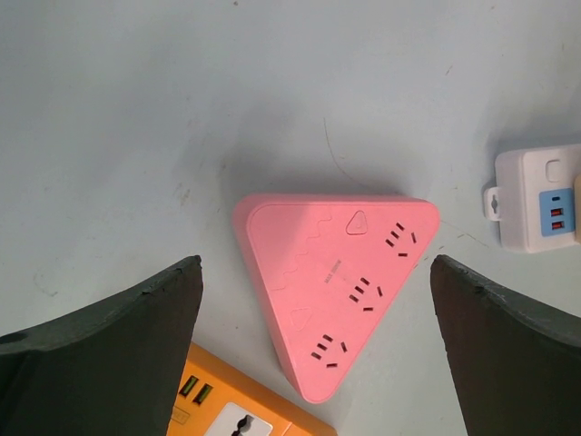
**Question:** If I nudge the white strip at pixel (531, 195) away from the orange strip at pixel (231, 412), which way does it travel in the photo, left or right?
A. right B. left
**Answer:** A

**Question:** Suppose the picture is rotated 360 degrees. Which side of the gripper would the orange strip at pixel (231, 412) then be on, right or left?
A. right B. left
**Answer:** B

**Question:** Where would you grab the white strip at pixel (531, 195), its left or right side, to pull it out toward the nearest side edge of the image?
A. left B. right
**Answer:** B

